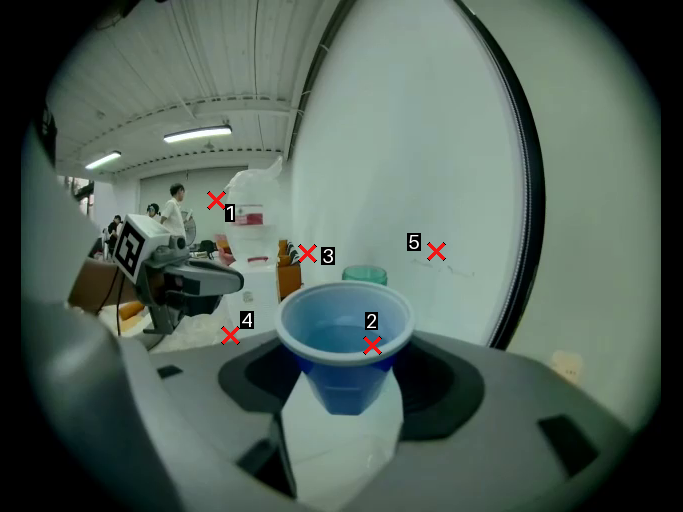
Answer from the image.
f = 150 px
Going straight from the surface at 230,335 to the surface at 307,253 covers 117.1 cm.
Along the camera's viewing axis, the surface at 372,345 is 9.0 cm out.
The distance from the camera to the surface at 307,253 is 130.2 cm.
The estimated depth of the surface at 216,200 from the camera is 303.3 cm.
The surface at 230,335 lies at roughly 118.7 cm from the camera.
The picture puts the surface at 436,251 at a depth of 22.2 cm.
